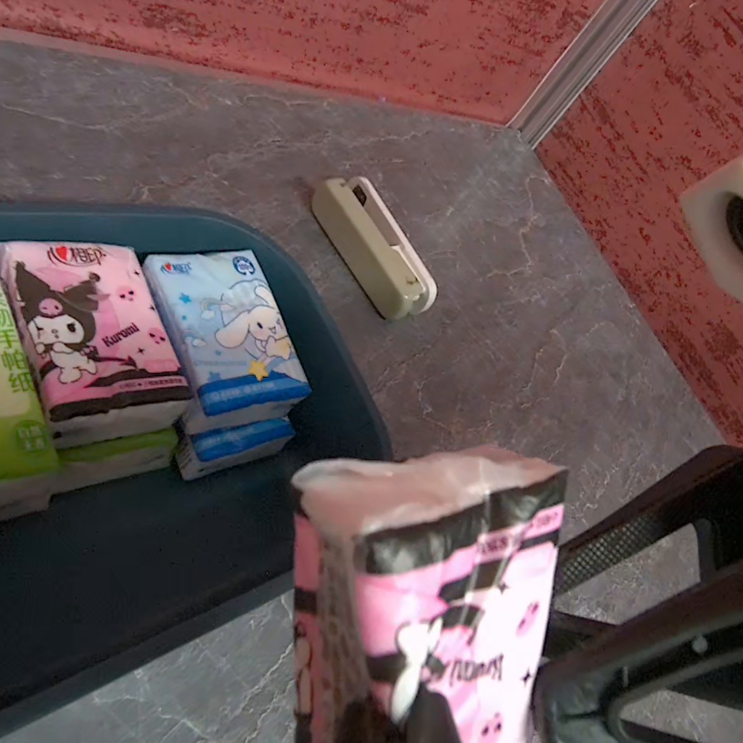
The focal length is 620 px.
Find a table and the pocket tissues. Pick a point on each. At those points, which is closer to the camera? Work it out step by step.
Table: pixel (520, 370), depth: about 48.5 cm
Pocket tissues: pixel (95, 330), depth: about 23.4 cm
Compare the depths: 23.4 < 48.5
Closer to the camera: pocket tissues
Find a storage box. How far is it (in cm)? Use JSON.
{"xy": [58, 585], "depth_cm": 23.3}
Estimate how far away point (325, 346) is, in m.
0.294
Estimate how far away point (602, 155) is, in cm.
73.3
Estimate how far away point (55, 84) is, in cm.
36.5
